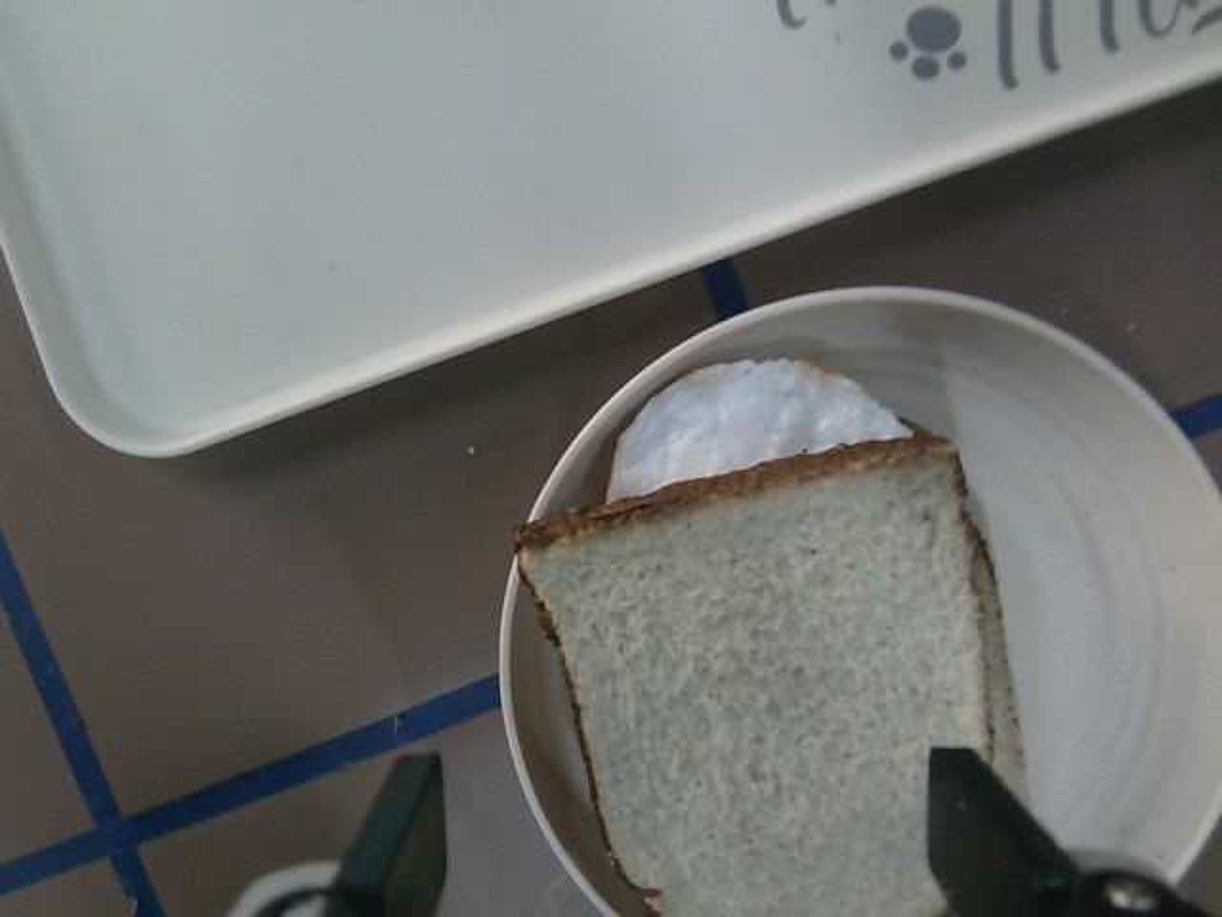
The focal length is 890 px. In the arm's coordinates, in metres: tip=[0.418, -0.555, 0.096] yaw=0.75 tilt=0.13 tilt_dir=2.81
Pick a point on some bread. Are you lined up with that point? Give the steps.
Bread: at (783, 669)
Where the gripper would land: (678, 690)
Error right in the picture: about 0.026 m
Error up in the picture: about 0.004 m
Picture right, in the arm's axes = (cos(yaw), sin(yaw)) = (cos(0.75), sin(0.75)) = (0.732, 0.682)
Picture up, in the arm's axes = (-sin(yaw), cos(yaw)) = (-0.682, 0.732)
Move = error right * picture right + error up * picture up = 0.026 * (0.732, 0.682) + 0.004 * (-0.682, 0.732) = (0.016, 0.021) m
Goal = tip + move = (0.418, -0.555) + (0.016, 0.021) = (0.434, -0.534) m
Distance to move = sqrt(0.016^2 + 0.021^2) = 0.026 m
Lined up (within 0.02 m)? 0.026 >= 0.02, so no
